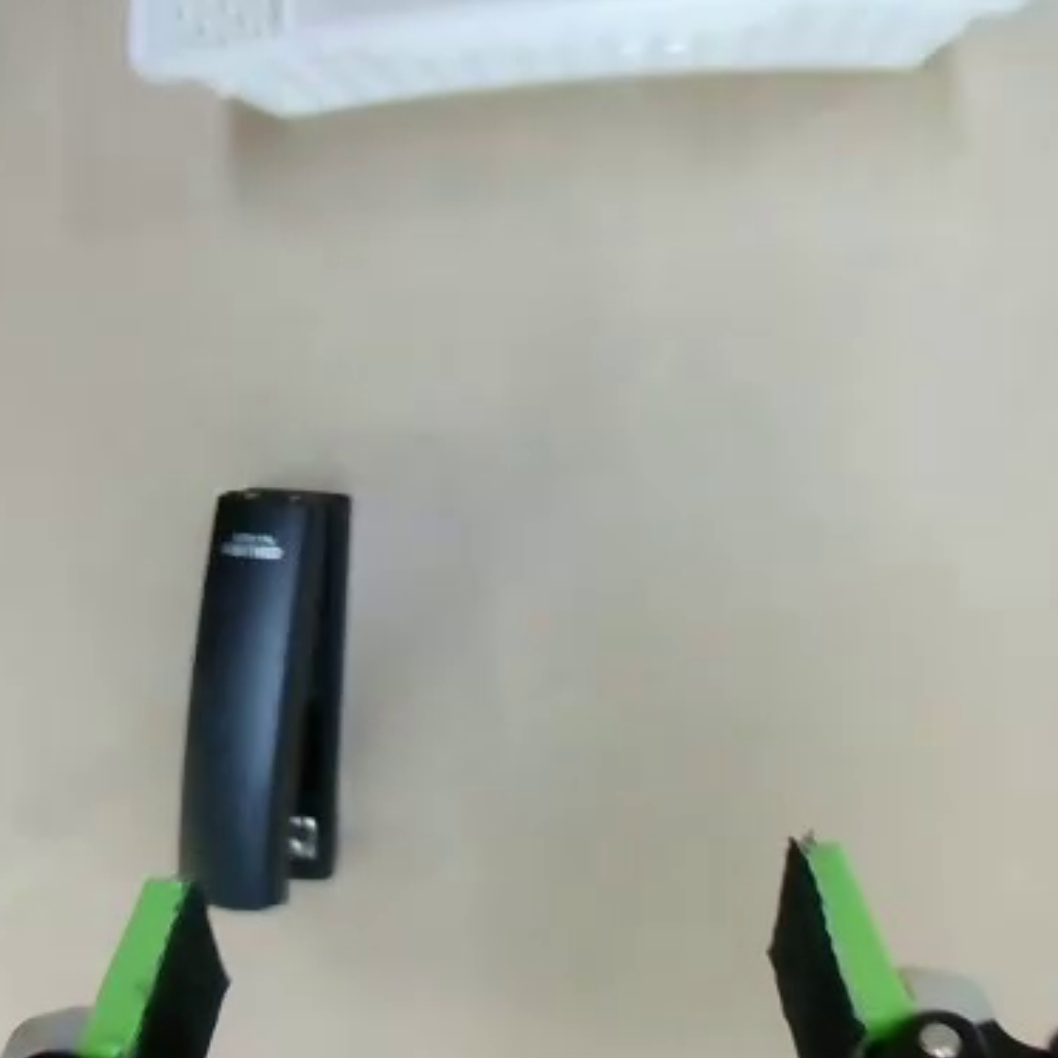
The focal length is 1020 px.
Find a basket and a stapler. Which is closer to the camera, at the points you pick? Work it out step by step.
Basket: at (358, 41), depth ≈ 21.6 cm
Stapler: at (268, 690), depth ≈ 26.6 cm
Compare the depths: 21.6 < 26.6
Closer: basket
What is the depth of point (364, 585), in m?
0.305
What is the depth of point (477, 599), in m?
0.298
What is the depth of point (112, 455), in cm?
31.5
